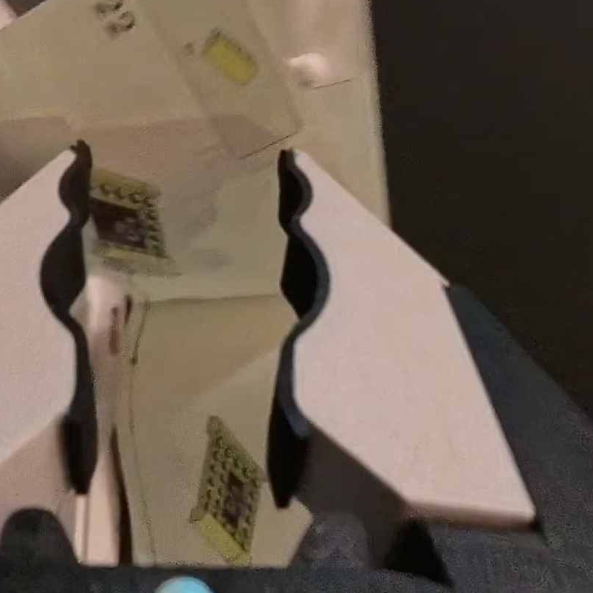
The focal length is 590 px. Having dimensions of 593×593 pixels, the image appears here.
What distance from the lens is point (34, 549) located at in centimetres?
5.8

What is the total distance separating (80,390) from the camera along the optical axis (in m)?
0.073

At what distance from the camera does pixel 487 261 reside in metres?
0.198

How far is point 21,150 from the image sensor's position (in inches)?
5.31

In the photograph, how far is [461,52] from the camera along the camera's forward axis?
199mm
